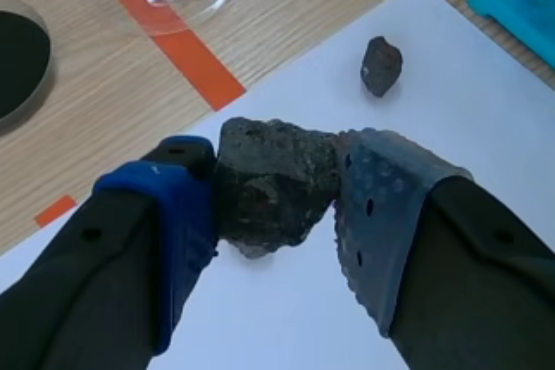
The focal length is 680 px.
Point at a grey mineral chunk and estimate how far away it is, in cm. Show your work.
Position in the image: (276, 179)
Endpoints: (276, 121), (276, 248)
Apparent size = 248 - 121 = 127 px
True size: about 2.5 cm
Depth = focal length * true size / apparent size = 680 * 2.5 / 127 = 13.4 cm
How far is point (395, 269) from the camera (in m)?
0.118
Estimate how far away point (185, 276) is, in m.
0.125
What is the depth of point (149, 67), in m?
0.351
